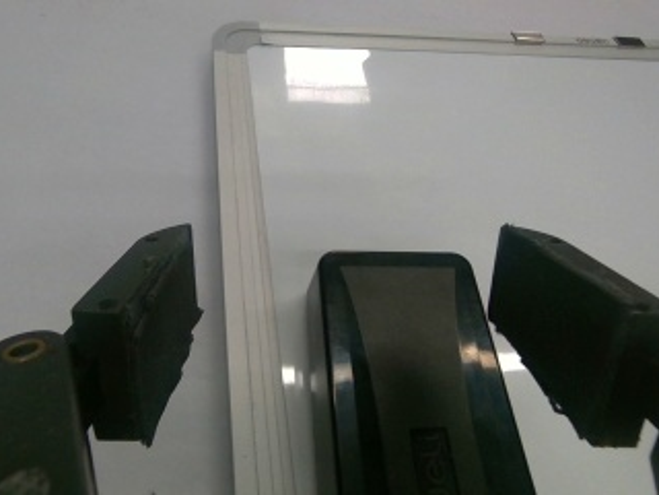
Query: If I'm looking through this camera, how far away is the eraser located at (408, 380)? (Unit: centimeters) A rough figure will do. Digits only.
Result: 12
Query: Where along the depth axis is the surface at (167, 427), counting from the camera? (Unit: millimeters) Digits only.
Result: 137
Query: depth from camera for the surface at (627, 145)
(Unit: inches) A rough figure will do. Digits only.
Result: 9
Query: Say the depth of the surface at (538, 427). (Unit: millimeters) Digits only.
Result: 157
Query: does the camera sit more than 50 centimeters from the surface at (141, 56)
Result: No
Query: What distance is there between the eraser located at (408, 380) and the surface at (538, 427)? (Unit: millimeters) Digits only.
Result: 67
